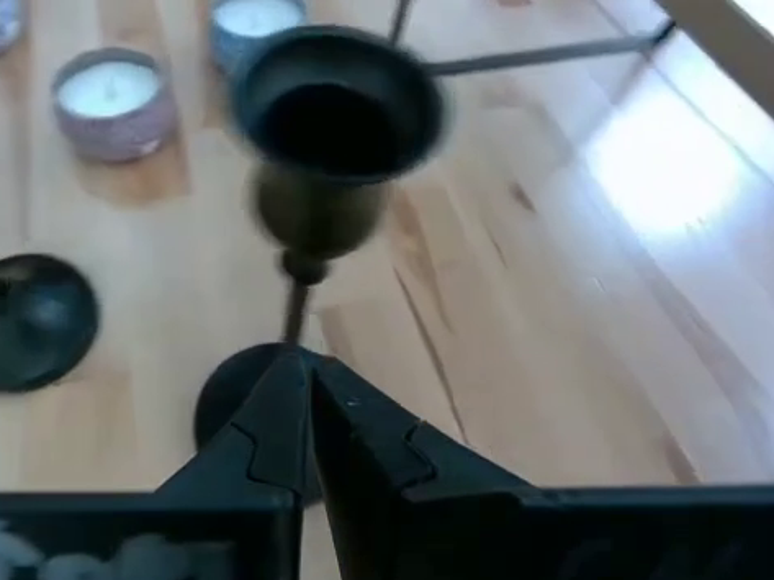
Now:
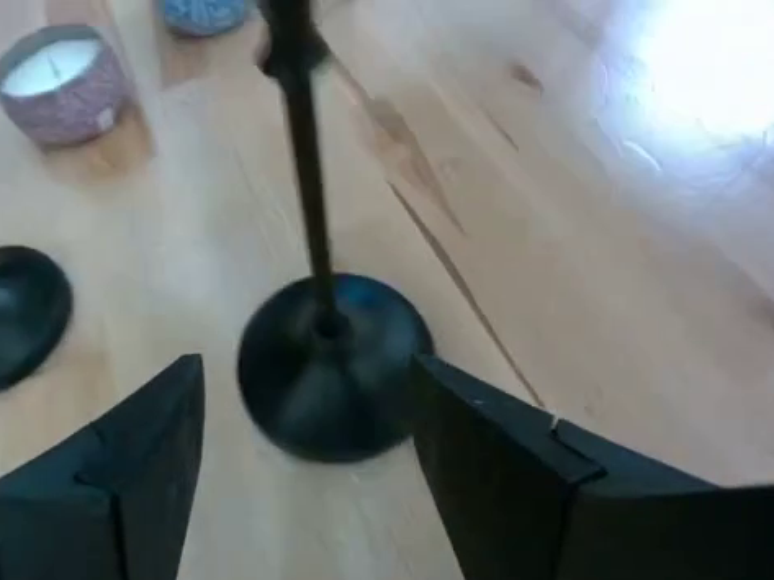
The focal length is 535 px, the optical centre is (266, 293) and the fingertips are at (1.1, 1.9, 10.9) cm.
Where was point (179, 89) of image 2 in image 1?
[218, 130]
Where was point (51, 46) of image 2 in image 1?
[108, 66]
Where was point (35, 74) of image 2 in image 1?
[90, 91]
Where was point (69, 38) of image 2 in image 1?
[126, 61]
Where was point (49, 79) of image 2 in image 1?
[104, 101]
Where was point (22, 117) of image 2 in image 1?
[72, 131]
